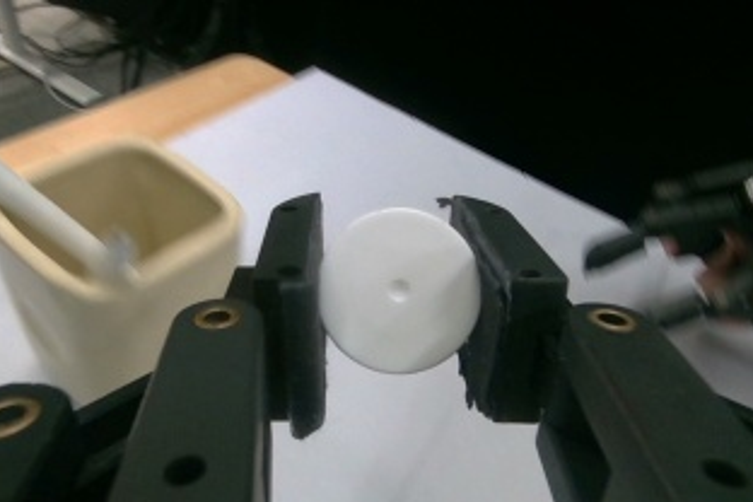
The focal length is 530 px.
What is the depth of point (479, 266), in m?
0.097
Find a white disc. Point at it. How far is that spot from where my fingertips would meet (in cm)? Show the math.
Where the fingertips would meet: pixel (373, 267), depth ≈ 10.8 cm
White disc: pixel (401, 285), depth ≈ 9.8 cm
Ahead = object depth − fingertip depth = 9.8 − 10.8 = -1.0 cm
Right of the fingertips ≈ 0.5 cm
Down from the fingertips ≈ 0.4 cm
Straight-line distance = √(ahead² + right² + down²) = √((-1.0)² + 0.5² + 0.4²) = 1.2 cm
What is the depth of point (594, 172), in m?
0.791
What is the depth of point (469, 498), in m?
0.272
